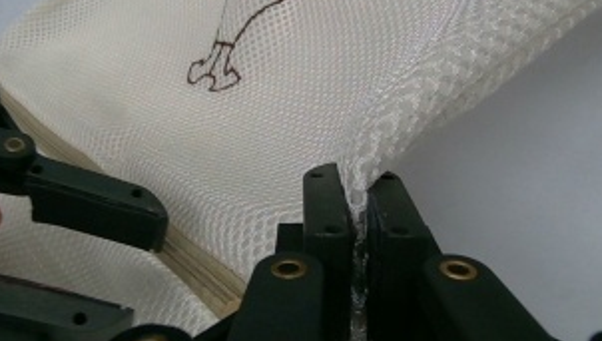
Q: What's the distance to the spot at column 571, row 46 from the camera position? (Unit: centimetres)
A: Roughly 21.1 centimetres from the viewpoint.
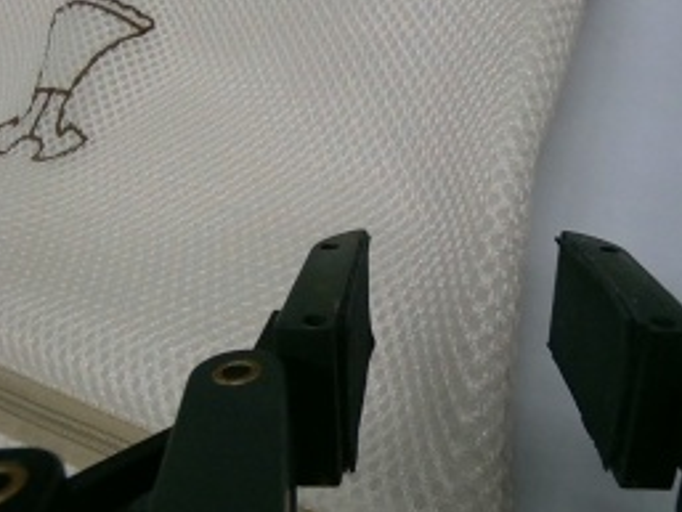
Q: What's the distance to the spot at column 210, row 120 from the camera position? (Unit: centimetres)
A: Roughly 21.1 centimetres from the viewpoint.
